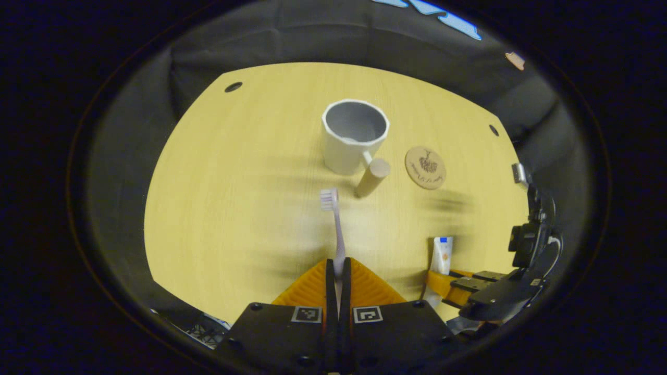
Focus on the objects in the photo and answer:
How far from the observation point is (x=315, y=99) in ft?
1.096

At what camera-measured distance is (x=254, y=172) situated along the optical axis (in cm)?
27.4

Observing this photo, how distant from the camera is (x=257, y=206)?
25.5 cm

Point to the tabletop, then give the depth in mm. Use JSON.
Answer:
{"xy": [229, 198], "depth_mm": 256}

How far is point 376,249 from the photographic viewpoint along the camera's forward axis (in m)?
0.243

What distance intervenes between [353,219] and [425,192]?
0.150 metres

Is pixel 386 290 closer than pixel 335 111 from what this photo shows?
Yes

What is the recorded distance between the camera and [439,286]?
16.4 cm

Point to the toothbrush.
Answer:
(336, 229)

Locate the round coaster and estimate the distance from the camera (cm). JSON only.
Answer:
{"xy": [425, 167], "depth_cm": 28.8}

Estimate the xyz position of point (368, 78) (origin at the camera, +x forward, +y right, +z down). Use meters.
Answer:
(0.375, 0.101, -0.370)

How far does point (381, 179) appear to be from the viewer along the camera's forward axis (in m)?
0.178

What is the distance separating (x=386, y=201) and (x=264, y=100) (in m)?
0.386

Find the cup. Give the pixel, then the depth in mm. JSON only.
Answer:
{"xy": [353, 137], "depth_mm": 277}

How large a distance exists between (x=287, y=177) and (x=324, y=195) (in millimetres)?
133

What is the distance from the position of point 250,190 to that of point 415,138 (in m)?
0.350

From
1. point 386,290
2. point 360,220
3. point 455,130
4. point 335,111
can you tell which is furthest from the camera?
point 455,130

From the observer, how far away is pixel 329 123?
0.218 m

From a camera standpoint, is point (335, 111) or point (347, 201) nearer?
point (335, 111)

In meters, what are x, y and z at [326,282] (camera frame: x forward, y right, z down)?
(0.097, -0.005, 0.073)

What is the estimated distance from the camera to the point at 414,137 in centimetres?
31.3
